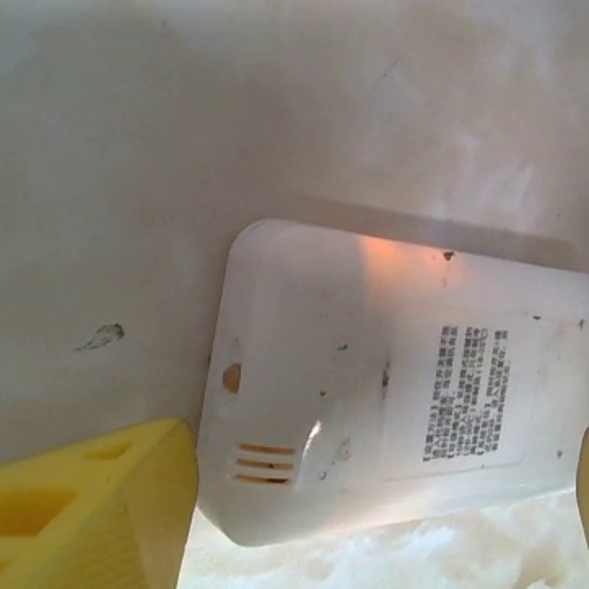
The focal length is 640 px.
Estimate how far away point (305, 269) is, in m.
0.10
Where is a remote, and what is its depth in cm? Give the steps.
Pixel: (394, 394)
Edge pixels: (404, 519), (451, 252)
Apparent size = √((451 − 404)² + (519 − 252)²) = 271 px
True size ≈ 5.1 cm
Distance = focal length × true size ÷ apparent size = 640 × 5.1 ÷ 271 = 12.0 cm
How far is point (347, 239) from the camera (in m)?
0.11
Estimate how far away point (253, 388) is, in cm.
10.0
